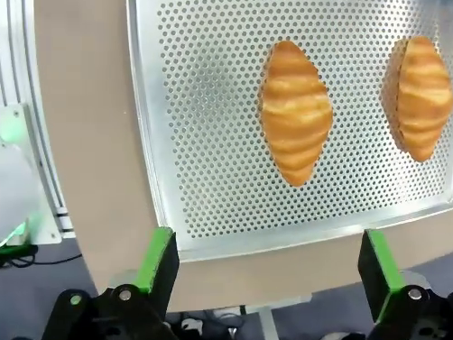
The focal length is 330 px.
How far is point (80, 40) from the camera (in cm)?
27.9
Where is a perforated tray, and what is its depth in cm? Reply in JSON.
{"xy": [205, 29], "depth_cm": 30.3}
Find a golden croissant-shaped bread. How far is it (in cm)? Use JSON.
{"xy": [297, 107], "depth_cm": 29.5}
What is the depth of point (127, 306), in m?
0.086
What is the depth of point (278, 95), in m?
0.296
